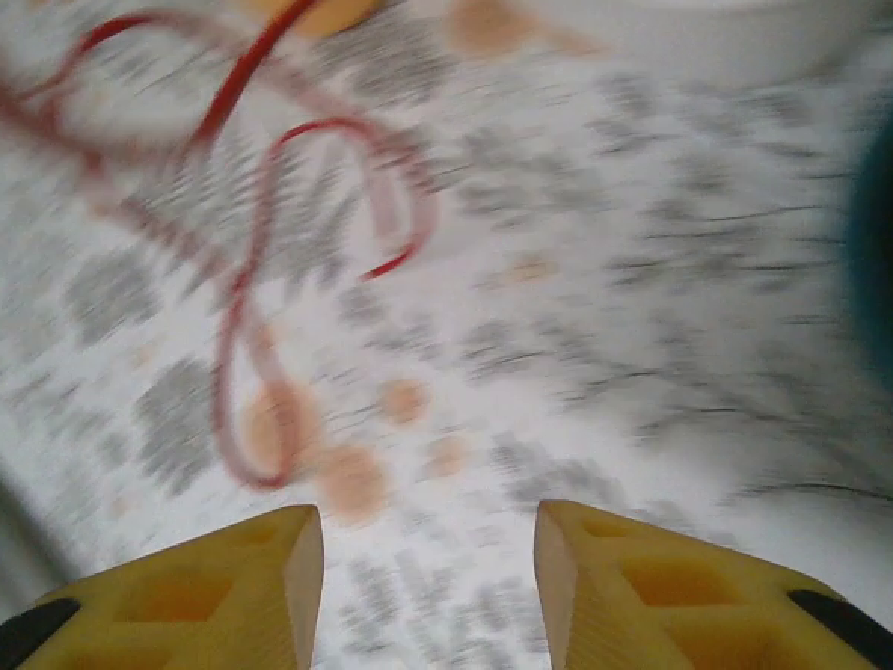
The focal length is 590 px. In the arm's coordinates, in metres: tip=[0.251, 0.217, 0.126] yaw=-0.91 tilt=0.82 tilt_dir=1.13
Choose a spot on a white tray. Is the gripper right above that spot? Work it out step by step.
White tray: at (717, 14)
Where the gripper would land: (577, 497)
Gap right in the picture ≈ 0.058 m
Gap up in the picture ≈ 0.113 m
Picture right, in the arm's axes = (cos(yaw), sin(yaw)) = (cos(-0.91), sin(-0.91)) = (0.614, -0.790)
Picture up, in the arm's axes = (-sin(yaw), cos(yaw)) = (0.790, 0.614)
Move = gap right × picture right + gap up × picture up = 0.058 × (0.614, -0.790) + 0.113 × (0.790, 0.614) = (0.125, 0.024) m
New position = tip + move = (0.251, 0.217) + (0.125, 0.024) = (0.376, 0.241) m
Length of the move = √(0.125² + 0.024²) = 0.127 m
Lined up (within 0.02 m)? 0.127 ≥ 0.02, so no
